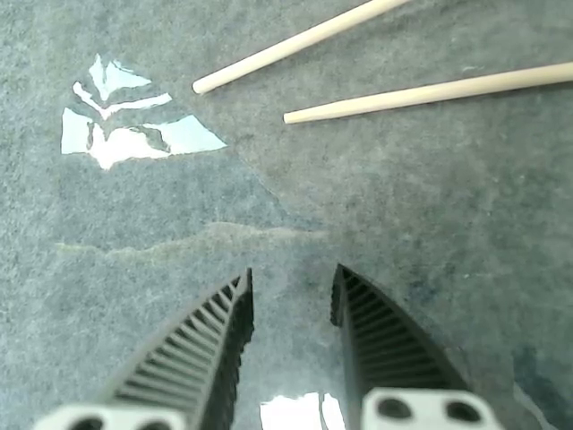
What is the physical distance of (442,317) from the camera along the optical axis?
0.431ft

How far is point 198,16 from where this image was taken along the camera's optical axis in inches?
7.27

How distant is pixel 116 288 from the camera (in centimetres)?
17.2

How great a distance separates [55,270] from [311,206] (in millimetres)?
122

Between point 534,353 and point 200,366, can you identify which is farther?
point 534,353

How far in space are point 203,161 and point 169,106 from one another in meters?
0.033

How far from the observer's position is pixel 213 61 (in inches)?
7.00

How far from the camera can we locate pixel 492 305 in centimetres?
12.8

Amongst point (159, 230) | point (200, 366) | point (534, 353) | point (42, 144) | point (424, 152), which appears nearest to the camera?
point (200, 366)

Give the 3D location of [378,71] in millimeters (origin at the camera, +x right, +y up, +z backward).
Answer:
(35, 55, -154)

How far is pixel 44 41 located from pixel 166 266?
0.145 metres

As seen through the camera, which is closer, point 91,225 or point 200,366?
point 200,366

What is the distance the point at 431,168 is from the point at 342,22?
69 mm

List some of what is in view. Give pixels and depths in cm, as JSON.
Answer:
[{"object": "torn pale-blue scrap", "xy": [126, 134], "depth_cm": 18.5}]

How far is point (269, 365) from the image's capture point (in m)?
0.146

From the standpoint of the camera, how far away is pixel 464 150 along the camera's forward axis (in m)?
0.139

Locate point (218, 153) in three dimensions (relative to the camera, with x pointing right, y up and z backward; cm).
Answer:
(-2.7, 2.6, -16.8)

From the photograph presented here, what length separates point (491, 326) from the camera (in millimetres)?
127
